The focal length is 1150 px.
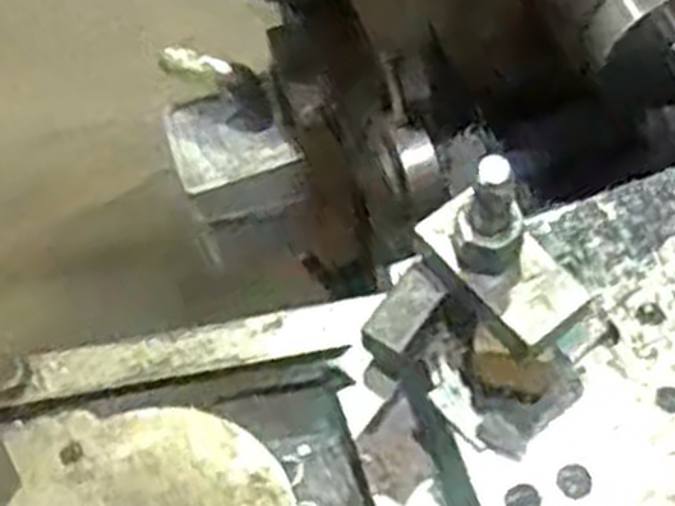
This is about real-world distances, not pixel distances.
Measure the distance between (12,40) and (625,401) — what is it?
1.691 metres

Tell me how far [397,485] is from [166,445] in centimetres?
8.1

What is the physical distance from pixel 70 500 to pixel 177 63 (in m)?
0.402

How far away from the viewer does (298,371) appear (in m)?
0.446

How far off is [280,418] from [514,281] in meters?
0.127

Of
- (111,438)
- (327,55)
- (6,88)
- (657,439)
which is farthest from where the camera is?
(6,88)

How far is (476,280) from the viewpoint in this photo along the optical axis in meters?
0.350

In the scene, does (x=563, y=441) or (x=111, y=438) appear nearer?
(x=563, y=441)

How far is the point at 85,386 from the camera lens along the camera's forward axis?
41.9cm

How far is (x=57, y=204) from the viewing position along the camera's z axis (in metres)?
1.783

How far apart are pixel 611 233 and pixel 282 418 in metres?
0.141

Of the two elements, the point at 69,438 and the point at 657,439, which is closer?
the point at 657,439

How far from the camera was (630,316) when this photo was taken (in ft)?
1.254

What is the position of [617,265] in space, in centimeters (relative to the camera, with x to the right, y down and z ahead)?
(9.7, 0.4, 39.1)

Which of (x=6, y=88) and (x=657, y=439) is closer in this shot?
(x=657, y=439)

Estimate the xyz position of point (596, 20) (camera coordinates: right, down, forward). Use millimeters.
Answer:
(92, -83, 399)

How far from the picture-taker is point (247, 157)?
76.8cm

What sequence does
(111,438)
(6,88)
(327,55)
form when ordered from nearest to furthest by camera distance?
(111,438)
(327,55)
(6,88)

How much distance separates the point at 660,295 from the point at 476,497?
0.306 feet

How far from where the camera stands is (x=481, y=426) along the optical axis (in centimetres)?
36.6

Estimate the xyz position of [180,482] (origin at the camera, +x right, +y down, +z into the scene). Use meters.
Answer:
(-0.052, 0.076, 0.402)

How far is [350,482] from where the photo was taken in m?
0.423

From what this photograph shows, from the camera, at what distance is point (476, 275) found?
349mm
